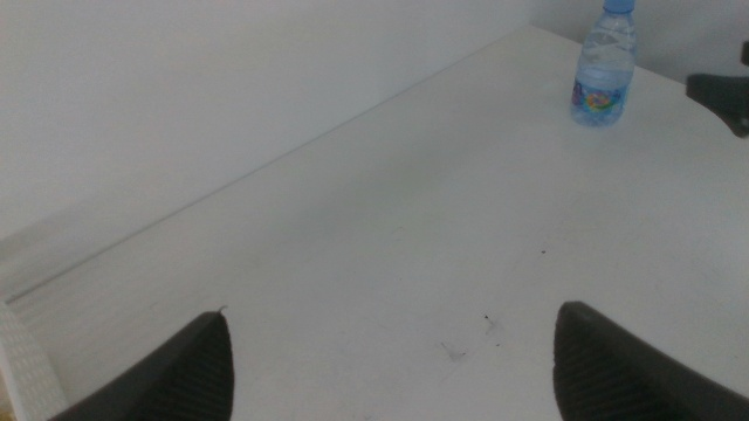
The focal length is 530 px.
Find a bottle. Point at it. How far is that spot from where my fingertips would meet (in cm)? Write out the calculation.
Where the fingertips would meet: at (397, 340), depth ≈ 11.9 cm
Bottle: at (610, 47), depth ≈ 60.1 cm
Ahead = object depth − fingertip depth = 60.1 − 11.9 = 48.2 cm
Right of the fingertips ≈ 25.6 cm
Down from the fingertips ≈ -21.6 cm
Straight-line distance = √(ahead² + right² + down²) = √(48.2² + 25.6² + (-21.6)²) = 58.7 cm
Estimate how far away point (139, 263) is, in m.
0.608
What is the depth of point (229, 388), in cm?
11.6
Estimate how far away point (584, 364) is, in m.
0.102
